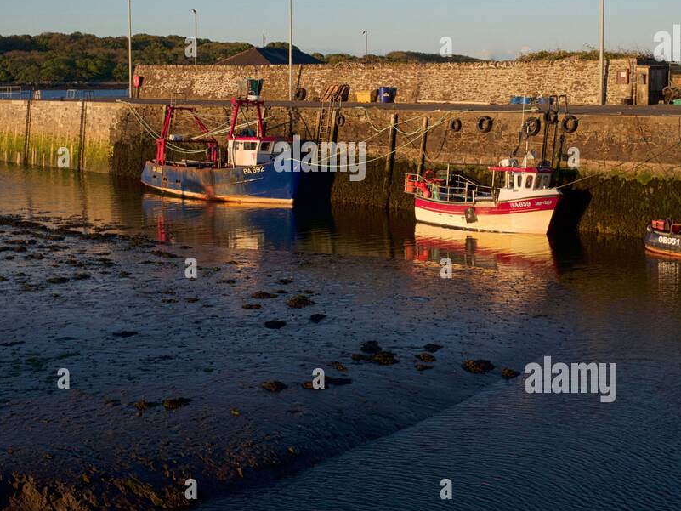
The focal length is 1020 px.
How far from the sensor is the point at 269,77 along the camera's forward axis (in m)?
53.2

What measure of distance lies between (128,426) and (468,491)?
5.02 metres

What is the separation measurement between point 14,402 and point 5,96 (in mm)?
58767

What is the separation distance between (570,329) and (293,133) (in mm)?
23542

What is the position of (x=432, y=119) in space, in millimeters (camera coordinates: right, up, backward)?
(3313, 4910, -36764)

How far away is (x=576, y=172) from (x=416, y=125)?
7.01m

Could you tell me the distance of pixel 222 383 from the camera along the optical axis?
16842mm

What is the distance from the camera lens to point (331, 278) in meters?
25.6

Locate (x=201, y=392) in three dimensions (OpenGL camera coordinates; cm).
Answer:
(-222, -217, -1634)

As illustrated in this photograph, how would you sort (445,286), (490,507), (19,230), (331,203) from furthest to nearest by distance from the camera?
1. (331,203)
2. (19,230)
3. (445,286)
4. (490,507)

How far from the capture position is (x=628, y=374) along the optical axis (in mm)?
17667

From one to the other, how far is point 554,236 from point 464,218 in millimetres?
2858

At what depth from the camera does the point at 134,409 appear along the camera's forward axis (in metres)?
15.5

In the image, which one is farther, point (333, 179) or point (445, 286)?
point (333, 179)

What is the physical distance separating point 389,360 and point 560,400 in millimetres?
3201

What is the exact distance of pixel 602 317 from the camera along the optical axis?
70.8ft

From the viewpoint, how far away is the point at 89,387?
54.1 feet

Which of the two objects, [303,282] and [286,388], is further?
[303,282]

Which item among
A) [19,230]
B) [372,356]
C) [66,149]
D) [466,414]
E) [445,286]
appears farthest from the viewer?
[66,149]

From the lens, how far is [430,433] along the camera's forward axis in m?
14.9

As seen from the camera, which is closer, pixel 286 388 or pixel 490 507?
pixel 490 507

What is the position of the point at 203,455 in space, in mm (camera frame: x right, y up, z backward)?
(-1830, -2662, -13785)

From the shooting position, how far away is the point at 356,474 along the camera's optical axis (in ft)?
44.1
